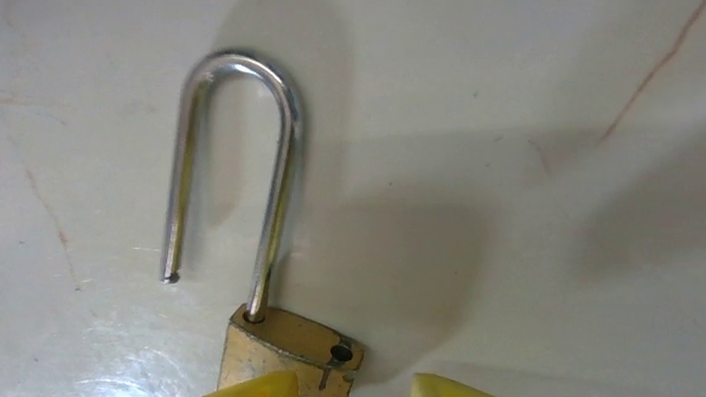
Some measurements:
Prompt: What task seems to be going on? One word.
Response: Grasping

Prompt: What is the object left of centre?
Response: An open padlock

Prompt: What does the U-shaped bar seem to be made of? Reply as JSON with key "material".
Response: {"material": "metal"}

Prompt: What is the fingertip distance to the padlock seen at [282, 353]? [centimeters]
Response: Roughly 1.7 centimetres

